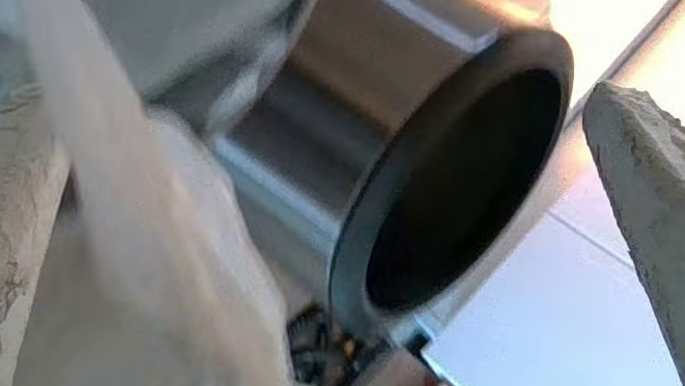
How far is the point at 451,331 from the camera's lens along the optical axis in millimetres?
1267

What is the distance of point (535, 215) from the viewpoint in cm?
128.6

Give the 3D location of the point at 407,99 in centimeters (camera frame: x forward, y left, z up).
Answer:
(31.4, -3.0, 4.4)

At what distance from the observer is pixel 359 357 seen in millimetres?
1297

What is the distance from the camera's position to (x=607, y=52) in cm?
123.6

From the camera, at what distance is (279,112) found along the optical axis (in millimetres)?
341

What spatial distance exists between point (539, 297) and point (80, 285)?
0.82 m

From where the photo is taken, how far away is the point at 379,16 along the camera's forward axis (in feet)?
1.12

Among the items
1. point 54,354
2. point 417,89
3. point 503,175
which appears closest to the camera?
point 417,89

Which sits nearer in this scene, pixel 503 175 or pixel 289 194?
pixel 289 194

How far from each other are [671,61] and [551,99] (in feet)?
3.34

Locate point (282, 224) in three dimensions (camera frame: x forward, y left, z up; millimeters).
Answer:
(358, 33, -16)

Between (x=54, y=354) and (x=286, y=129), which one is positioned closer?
(x=286, y=129)

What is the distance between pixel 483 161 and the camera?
1.452ft

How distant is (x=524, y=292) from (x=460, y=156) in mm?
855

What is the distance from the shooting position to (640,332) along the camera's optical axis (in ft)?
3.75

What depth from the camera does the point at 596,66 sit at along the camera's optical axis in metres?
1.24

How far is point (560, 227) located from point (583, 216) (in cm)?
4.5

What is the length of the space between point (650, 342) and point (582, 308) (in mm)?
110

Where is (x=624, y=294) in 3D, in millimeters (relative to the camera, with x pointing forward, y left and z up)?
(1171, -466, -166)

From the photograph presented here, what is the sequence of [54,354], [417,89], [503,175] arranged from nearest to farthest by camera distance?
[417,89] < [503,175] < [54,354]

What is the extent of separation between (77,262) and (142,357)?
0.23 m
